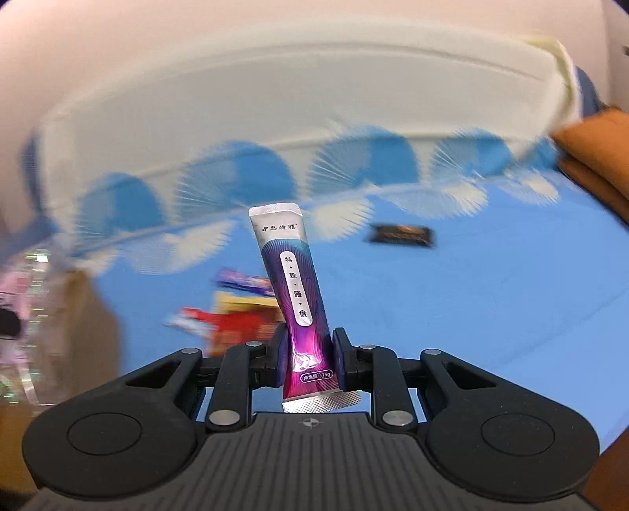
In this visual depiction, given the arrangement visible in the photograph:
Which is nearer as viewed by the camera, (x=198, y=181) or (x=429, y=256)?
(x=429, y=256)

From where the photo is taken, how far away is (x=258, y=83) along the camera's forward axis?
0.51 metres

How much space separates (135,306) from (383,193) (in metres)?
0.56

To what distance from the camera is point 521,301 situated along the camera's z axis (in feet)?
1.16

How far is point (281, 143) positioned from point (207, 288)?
33.0 centimetres

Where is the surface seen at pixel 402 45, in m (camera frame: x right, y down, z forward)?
(0.206, -0.491, 0.507)

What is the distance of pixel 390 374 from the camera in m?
0.08

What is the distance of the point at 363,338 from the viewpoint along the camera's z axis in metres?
0.36

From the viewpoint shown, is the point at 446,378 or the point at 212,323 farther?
the point at 212,323

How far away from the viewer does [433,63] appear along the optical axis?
528 mm

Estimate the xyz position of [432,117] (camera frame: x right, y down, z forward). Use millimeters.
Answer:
(284, -339, 588)

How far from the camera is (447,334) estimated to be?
34.1cm

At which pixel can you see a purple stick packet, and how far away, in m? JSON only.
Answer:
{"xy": [295, 291], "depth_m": 0.148}

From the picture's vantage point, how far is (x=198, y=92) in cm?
49.9

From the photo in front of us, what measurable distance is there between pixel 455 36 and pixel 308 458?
32.92 inches

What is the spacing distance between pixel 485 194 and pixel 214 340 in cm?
63.3

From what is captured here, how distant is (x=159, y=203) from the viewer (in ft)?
1.92

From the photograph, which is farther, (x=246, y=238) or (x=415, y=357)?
(x=246, y=238)
